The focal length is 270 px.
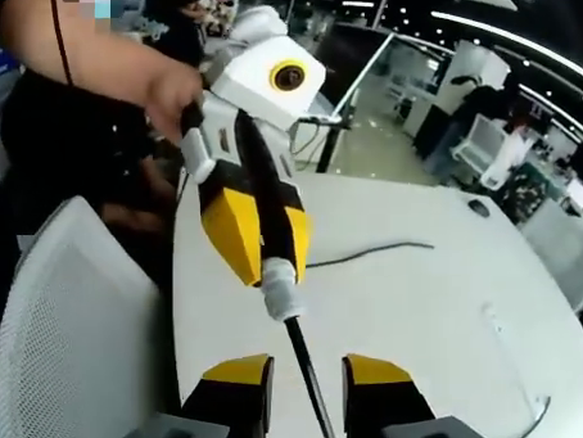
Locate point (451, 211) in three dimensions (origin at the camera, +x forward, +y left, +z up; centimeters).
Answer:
(74.1, -49.5, 2.6)

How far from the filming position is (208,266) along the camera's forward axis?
387 mm

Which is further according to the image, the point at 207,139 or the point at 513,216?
the point at 513,216

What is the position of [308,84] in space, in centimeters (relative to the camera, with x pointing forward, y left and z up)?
(17.2, -1.2, 9.3)

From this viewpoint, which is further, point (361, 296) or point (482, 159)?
point (482, 159)

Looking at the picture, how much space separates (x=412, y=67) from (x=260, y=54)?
539.4cm

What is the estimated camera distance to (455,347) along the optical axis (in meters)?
0.372

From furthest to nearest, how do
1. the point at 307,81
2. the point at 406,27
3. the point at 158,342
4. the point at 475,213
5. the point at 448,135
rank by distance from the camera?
1. the point at 406,27
2. the point at 448,135
3. the point at 475,213
4. the point at 158,342
5. the point at 307,81

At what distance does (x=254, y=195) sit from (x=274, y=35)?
10.8cm

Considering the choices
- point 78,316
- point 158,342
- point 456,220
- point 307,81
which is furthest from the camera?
point 456,220

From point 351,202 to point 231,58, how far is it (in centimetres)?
50.5

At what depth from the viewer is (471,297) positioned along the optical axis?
0.478 metres

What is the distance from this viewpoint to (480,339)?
0.393 meters

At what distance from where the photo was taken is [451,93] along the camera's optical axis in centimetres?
294.6

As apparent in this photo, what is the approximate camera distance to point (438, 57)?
13.083 feet

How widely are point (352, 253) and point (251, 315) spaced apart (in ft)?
0.751

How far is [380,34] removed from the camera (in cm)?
47.2

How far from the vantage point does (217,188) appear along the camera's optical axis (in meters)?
0.132

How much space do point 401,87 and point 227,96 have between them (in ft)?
16.050

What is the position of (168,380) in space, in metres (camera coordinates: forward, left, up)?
(0.266, 0.152, -0.197)

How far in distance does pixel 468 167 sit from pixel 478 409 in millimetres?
2737

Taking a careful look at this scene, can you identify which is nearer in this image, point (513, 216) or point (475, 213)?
point (475, 213)

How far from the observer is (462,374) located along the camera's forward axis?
1.088 ft
